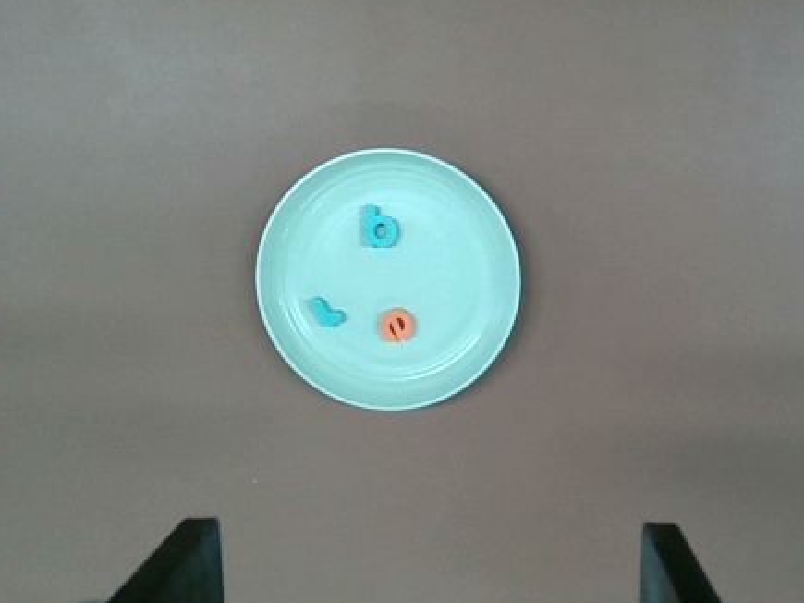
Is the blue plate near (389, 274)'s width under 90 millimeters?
No
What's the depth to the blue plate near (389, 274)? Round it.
Roughly 55 centimeters
